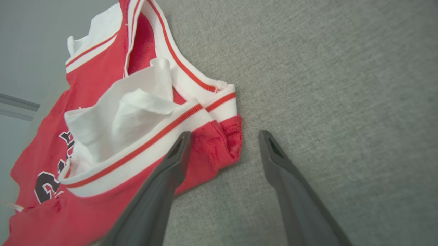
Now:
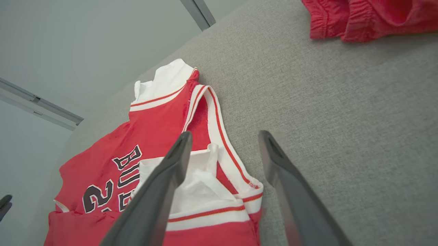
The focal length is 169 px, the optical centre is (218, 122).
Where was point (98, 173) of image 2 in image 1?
[46, 156]
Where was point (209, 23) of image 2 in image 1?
out of view
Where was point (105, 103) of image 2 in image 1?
[53, 72]
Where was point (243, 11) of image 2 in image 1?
out of view
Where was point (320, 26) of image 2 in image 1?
out of view
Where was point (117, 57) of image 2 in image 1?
[64, 15]
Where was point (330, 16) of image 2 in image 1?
out of view
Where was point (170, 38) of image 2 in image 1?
out of view
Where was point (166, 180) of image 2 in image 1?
on the gripper
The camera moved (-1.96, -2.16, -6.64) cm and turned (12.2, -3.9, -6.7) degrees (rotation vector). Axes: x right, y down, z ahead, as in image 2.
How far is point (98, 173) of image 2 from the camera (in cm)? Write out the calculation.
In image 1: (46, 156)
Lens distortion: too large to triangulate
Estimated depth ≈ 30.0 cm
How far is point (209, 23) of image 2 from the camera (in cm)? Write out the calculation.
In image 1: out of view, so can't triangulate
Estimated depth ≈ 70.2 cm
